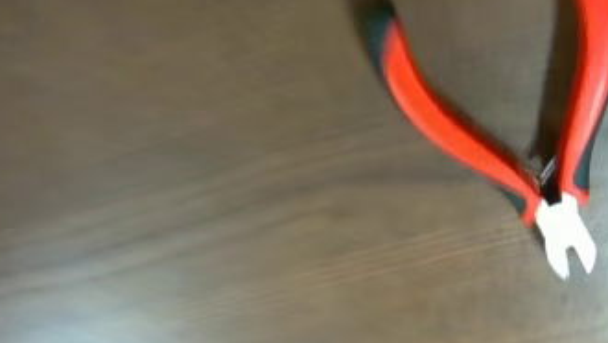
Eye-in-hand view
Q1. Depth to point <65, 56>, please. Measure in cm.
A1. It's about 20.0 cm away.

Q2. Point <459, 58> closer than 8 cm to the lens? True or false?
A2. false

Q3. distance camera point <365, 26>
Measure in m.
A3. 0.175 m, roughly.

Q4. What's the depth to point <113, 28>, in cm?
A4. Maybe 19.3 cm.

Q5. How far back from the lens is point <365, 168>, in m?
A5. Its depth is about 0.195 m.

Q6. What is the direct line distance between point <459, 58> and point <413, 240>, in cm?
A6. Close to 6.5 cm.

